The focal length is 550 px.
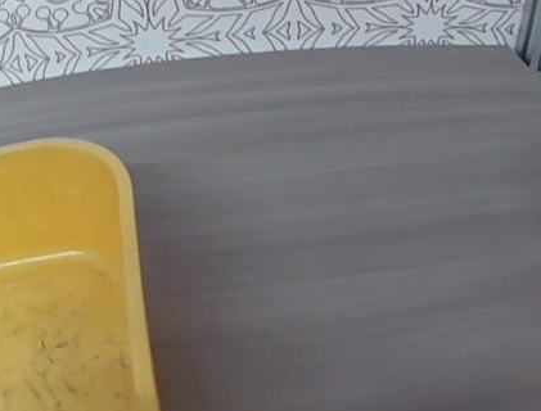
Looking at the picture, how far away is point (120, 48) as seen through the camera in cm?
43.4

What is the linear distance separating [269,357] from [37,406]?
0.337 ft

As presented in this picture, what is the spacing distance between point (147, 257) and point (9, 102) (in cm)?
23.0

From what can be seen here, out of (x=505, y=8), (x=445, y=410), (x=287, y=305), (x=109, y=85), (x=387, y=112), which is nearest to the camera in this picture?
(x=445, y=410)

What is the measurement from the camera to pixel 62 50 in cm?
42.4

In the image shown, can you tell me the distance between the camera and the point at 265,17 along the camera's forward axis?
44.0 cm

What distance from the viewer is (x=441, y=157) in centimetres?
31.7

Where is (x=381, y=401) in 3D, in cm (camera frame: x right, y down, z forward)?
(4.2, 7.7, 20.1)

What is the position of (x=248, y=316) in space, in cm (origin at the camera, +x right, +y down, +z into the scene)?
(-1.0, 4.9, 23.6)

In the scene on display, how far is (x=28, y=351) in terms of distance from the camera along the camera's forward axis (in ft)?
0.718

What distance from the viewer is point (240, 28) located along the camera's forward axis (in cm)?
44.2

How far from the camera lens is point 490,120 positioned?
1.145ft

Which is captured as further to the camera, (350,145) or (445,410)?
(350,145)

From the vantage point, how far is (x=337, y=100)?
36.6 centimetres

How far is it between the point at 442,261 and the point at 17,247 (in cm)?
21.5

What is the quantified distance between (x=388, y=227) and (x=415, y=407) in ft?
0.339

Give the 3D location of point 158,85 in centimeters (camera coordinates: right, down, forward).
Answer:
(-8.5, -8.9, 39.4)

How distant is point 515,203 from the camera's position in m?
0.283

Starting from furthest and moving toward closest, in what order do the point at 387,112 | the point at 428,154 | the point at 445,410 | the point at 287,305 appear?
the point at 387,112, the point at 428,154, the point at 287,305, the point at 445,410

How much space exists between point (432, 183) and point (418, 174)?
11mm

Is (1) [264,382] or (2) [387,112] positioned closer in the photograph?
(1) [264,382]

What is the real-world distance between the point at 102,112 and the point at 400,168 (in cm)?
21.1

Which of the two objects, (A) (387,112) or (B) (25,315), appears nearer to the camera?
(B) (25,315)
